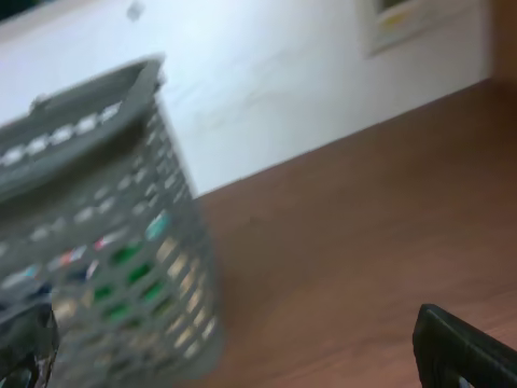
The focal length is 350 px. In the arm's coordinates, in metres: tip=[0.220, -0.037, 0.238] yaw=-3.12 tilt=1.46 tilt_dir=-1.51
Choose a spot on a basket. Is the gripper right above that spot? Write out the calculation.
Basket: pixel (49, 213)
Where the gripper would land: below the picture
Gap right in the picture ≈ -0.129 m
Gap up in the picture ≈ 0.117 m
Picture right, in the arm's axes = (cos(yaw), sin(yaw)) = (cos(-3.12), sin(-3.12)) = (-1.000, -0.022)
Picture up, in the arm's axes = (-sin(yaw), cos(yaw)) = (0.022, -1.000)
Move = gap right · picture right + gap up · picture up = -0.129 · (-1.000, -0.022) + 0.117 · (0.022, -1.000) = (0.132, -0.114) m
Target = tip + move = (0.220, -0.037) + (0.132, -0.114) = (0.352, -0.151) m
Distance to move = √(0.132² + (-0.114)²) = 0.174 m
Lined up (within 0.02 m)? 0.174 ≥ 0.02, so no
